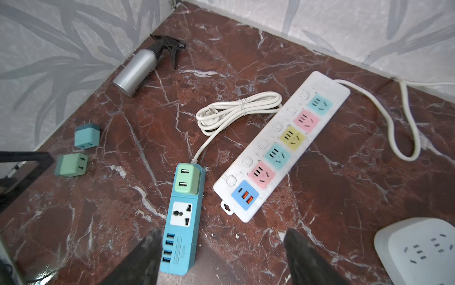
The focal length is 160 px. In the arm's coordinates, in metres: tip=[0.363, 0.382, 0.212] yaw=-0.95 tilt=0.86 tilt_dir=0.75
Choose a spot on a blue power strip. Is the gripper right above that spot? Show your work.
Blue power strip: pixel (185, 204)
Spot straight below the gripper: (236, 220)
Error right in the picture ≈ -0.084 m
Error up in the picture ≈ 0.026 m
Picture right, in the arm's axes = (cos(yaw), sin(yaw)) = (cos(-0.95), sin(-0.95)) = (0.582, -0.813)
Picture up, in the arm's axes = (-sin(yaw), cos(yaw)) = (0.813, 0.582)
Move = error right · picture right + error up · picture up = -0.084 · (0.582, -0.813) + 0.026 · (0.813, 0.582) = (-0.028, 0.083) m
Target = tip + move = (0.363, 0.382) + (-0.028, 0.083) = (0.335, 0.465) m
Length of the move = √((-0.028)² + 0.083²) = 0.088 m
Lined up (within 0.02 m)? 0.088 ≥ 0.02, so no
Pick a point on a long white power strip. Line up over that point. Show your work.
Long white power strip: pixel (245, 185)
Spot straight below the gripper: (236, 220)
Error right in the picture ≈ 0.019 m
Error up in the picture ≈ 0.052 m
Picture right, in the arm's axes = (cos(yaw), sin(yaw)) = (cos(-0.95), sin(-0.95)) = (0.582, -0.813)
Picture up, in the arm's axes = (-sin(yaw), cos(yaw)) = (0.813, 0.582)
Move = error right · picture right + error up · picture up = 0.019 · (0.582, -0.813) + 0.052 · (0.813, 0.582) = (0.053, 0.015) m
Target = tip + move = (0.363, 0.382) + (0.053, 0.015) = (0.416, 0.397) m
Length of the move = √(0.053² + 0.015²) = 0.055 m
Already lined up (within 0.02 m)? 0.055 ≥ 0.02, so no
